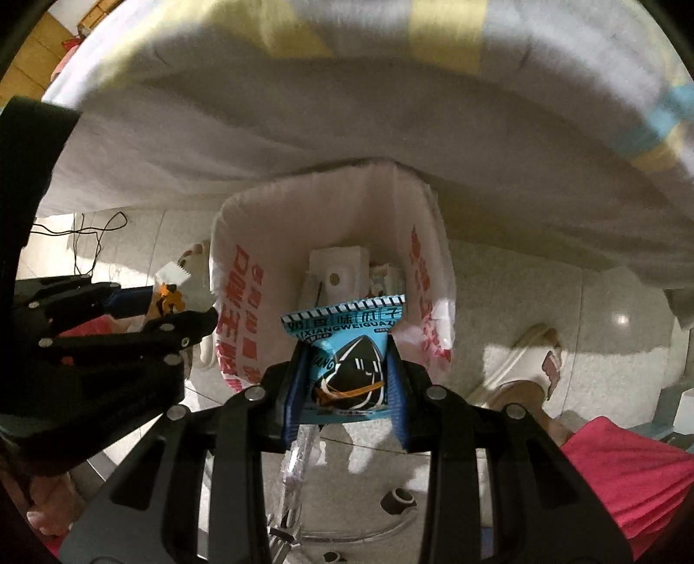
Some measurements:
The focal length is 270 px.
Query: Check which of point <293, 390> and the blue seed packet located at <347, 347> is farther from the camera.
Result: blue seed packet located at <347, 347>
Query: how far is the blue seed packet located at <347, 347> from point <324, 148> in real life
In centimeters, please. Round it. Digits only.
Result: 17
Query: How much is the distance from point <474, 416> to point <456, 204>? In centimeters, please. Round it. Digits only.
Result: 26
